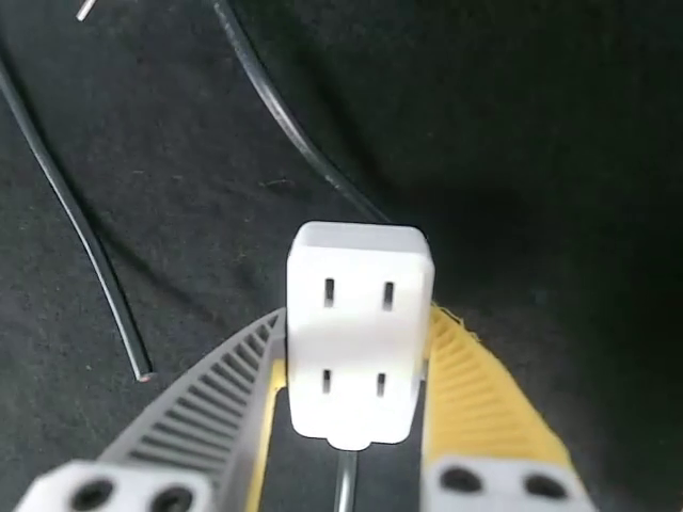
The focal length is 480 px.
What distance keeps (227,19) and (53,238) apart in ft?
0.363

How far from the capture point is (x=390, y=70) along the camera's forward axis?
0.416 ft

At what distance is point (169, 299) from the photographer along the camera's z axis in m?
0.175

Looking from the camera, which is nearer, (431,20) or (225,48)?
(431,20)

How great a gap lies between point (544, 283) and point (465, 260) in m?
0.020

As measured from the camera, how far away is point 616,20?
0.107m

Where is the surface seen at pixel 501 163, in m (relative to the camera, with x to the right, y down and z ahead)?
(0.043, -0.022, 0.122)

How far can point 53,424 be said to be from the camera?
0.722 feet

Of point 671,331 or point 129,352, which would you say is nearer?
point 671,331

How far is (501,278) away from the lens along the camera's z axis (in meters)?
0.129

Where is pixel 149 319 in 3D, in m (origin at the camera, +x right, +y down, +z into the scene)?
(-0.067, 0.026, 0.181)

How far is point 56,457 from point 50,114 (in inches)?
6.15

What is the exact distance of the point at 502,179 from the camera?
4.85 inches

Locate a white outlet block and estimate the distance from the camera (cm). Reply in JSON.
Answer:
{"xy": [360, 272], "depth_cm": 10.2}

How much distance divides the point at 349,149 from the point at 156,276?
0.086 metres

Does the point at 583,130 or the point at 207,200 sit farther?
the point at 207,200

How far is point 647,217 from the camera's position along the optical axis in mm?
114

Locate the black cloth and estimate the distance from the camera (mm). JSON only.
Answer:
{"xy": [534, 128], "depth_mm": 118}

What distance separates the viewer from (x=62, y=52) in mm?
165
